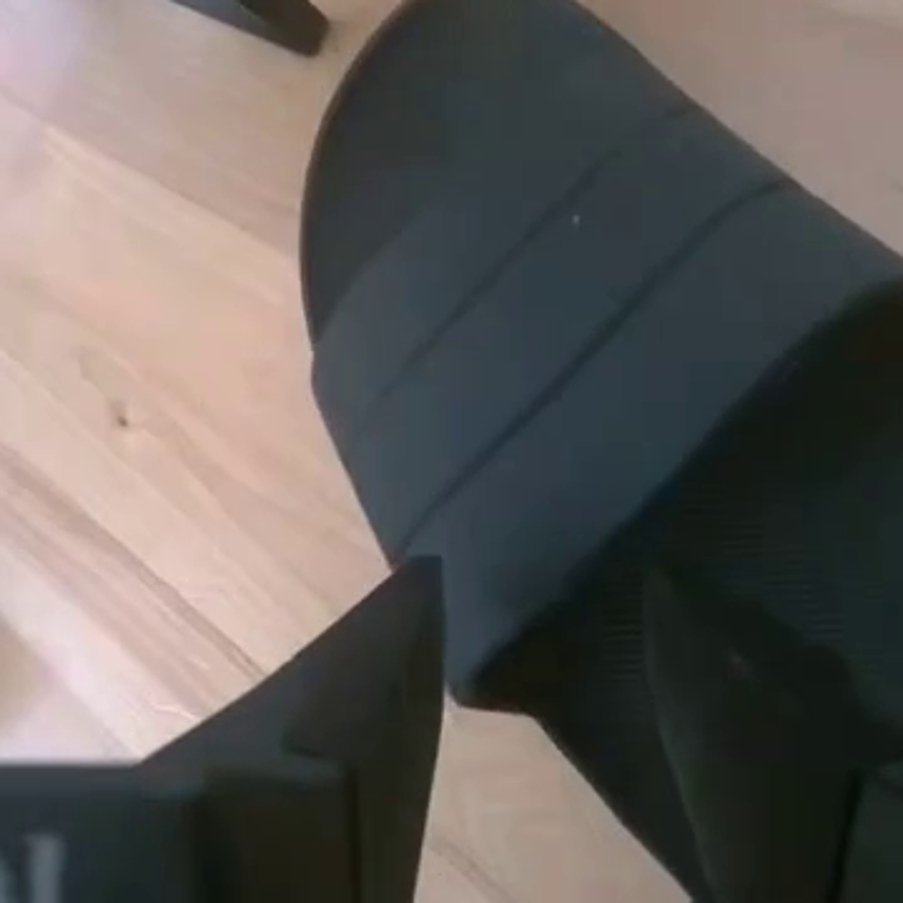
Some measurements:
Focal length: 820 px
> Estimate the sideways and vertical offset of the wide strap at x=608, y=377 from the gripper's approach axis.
0.7 cm right, 2.6 cm up
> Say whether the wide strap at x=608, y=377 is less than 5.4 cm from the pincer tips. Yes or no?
yes
